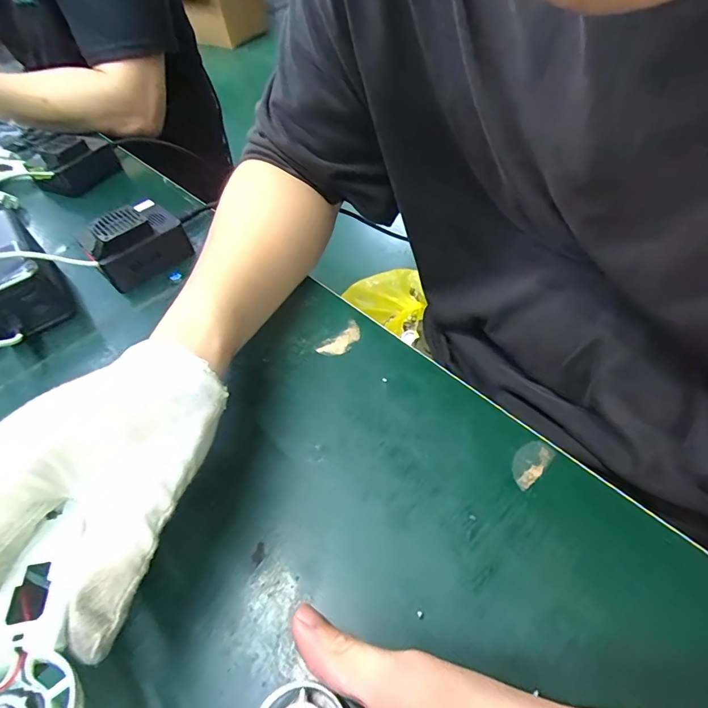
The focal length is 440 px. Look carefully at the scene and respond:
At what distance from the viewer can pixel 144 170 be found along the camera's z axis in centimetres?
60.7

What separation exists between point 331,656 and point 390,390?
15.0 cm

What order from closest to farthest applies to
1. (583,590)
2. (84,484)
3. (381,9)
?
(84,484), (583,590), (381,9)

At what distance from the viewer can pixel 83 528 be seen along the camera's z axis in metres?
0.165

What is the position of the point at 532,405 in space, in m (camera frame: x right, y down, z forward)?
(0.148, 0.042, 0.360)

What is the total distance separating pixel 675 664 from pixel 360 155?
12.97 inches

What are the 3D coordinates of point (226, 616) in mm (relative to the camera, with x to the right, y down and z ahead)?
(-60, 124, 206)

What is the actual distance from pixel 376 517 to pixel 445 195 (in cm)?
23.6

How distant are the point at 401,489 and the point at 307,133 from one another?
255mm

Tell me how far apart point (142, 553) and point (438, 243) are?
30.2 cm

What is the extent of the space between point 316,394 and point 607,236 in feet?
0.631

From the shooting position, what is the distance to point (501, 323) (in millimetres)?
375

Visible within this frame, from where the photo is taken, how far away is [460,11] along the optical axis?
208 millimetres

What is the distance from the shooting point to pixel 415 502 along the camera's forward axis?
23.3 centimetres

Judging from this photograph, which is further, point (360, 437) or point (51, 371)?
point (51, 371)

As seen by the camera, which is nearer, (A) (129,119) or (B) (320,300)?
(B) (320,300)

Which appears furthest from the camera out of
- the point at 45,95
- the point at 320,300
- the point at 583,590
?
the point at 45,95

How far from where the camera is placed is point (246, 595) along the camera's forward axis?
0.211 meters

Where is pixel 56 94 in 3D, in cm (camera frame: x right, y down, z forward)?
(-40.0, -34.8, 58.5)

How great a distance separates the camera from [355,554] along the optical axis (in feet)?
0.721

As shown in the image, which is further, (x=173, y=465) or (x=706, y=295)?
(x=706, y=295)

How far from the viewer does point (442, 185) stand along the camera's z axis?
0.323 m

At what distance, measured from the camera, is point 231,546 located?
0.740 ft
